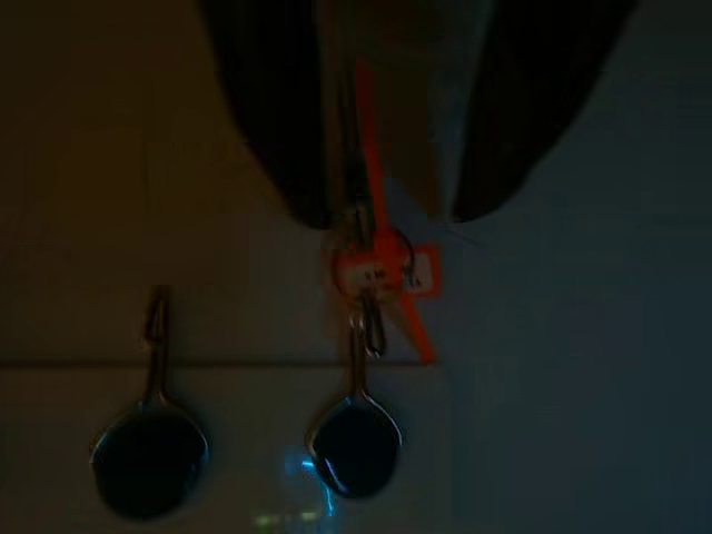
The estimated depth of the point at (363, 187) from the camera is 10.7 centimetres.
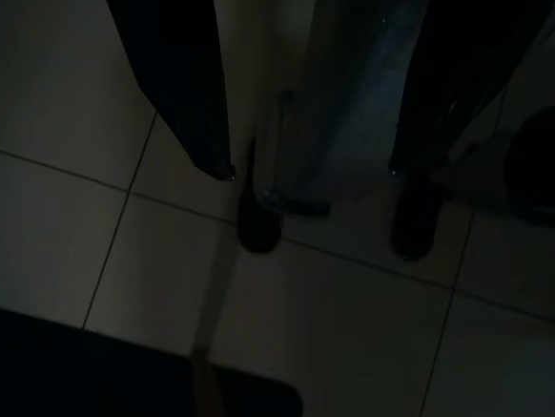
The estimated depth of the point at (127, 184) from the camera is 58.1 centimetres.
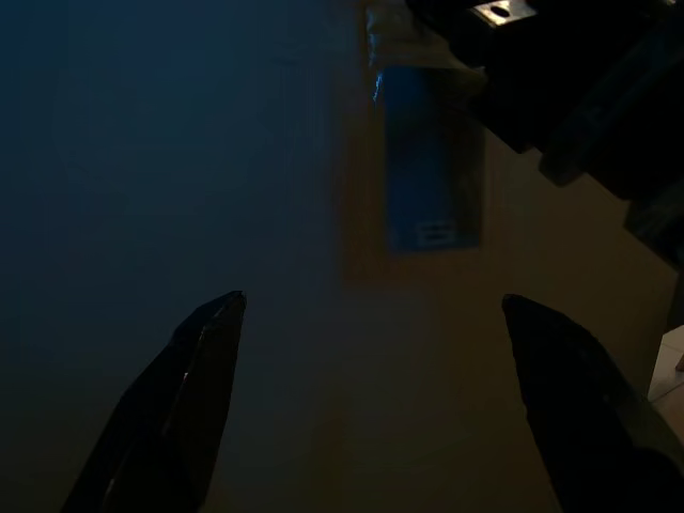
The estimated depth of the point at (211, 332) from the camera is 8.5 centimetres.
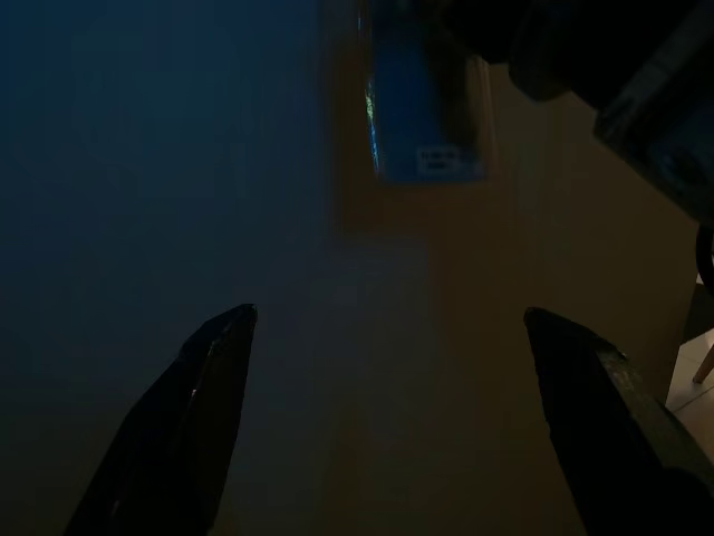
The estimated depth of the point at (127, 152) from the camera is 19.8 centimetres.
